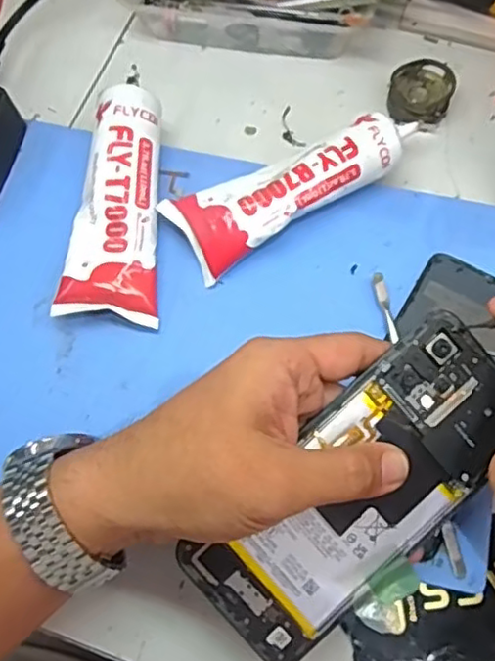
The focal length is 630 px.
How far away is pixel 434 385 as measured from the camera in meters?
0.279

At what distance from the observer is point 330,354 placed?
272 mm

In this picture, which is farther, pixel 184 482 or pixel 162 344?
pixel 162 344

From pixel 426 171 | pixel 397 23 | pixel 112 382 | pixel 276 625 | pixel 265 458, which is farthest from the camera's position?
pixel 397 23

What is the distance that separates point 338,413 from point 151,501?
0.090 metres

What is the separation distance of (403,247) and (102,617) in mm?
257

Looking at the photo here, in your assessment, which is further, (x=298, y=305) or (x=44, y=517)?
(x=298, y=305)

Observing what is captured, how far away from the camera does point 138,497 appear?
24.5 cm

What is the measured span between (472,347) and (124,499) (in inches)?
6.50

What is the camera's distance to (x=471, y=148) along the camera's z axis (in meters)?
0.400

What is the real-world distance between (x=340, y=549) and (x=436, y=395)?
0.265 feet

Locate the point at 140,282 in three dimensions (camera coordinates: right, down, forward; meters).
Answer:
(-0.059, -0.026, 0.351)

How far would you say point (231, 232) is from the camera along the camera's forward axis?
1.149 feet

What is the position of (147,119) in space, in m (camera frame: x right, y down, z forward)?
(-0.058, -0.123, 0.372)

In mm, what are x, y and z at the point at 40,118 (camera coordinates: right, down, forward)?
(-136, -140, 423)

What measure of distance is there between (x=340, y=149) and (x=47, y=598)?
27.1cm

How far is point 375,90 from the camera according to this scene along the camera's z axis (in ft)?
1.373

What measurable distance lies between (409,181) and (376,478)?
0.697 ft

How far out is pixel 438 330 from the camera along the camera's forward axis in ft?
0.920

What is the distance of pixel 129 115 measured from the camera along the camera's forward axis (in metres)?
0.366

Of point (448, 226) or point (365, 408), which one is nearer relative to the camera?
point (365, 408)

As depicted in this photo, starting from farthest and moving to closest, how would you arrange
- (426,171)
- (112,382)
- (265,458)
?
(426,171)
(112,382)
(265,458)

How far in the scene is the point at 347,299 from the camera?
358mm
